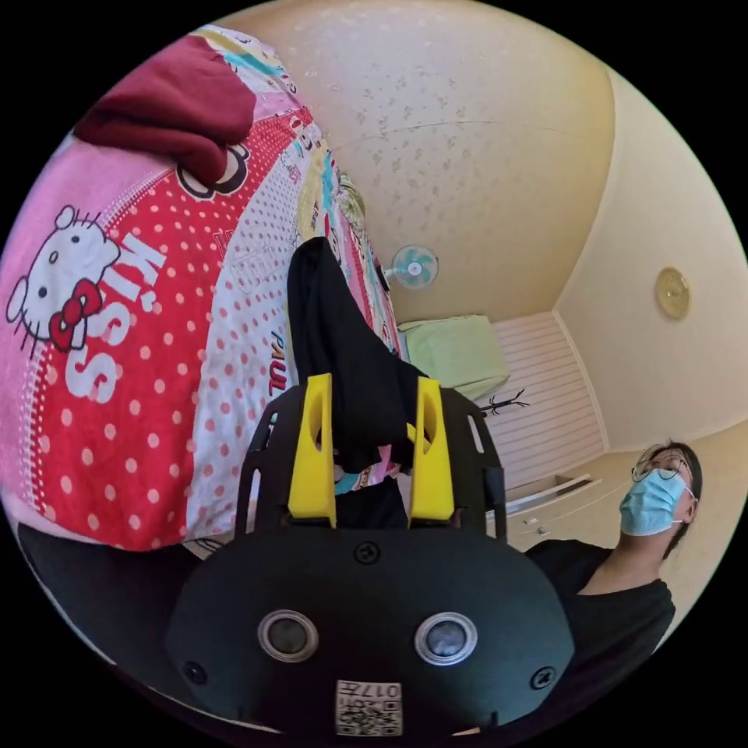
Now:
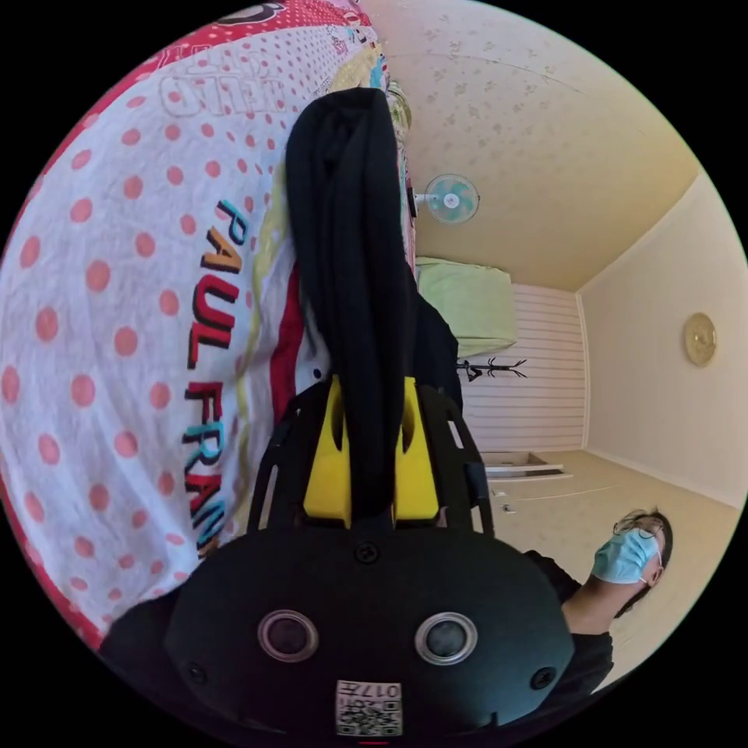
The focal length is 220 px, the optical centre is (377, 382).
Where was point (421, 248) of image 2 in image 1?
[400, 316]
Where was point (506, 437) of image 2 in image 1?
[527, 468]
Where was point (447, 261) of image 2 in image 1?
[428, 321]
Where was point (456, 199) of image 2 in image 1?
[418, 266]
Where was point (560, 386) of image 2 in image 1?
[565, 401]
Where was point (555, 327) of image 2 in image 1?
[542, 349]
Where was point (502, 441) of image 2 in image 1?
[525, 473]
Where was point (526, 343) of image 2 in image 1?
[520, 373]
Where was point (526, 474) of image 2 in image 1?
[555, 494]
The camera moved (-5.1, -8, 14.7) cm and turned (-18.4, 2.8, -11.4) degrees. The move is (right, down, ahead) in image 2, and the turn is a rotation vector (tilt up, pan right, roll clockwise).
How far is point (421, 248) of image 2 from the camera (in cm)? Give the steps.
Match in image 1: (400, 316)
Lens distortion: too large to triangulate
Estimated depth: about 211.8 cm
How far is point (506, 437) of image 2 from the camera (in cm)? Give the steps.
Match in image 1: (527, 468)
Lens distortion: too large to triangulate
Estimated depth: about 259.0 cm
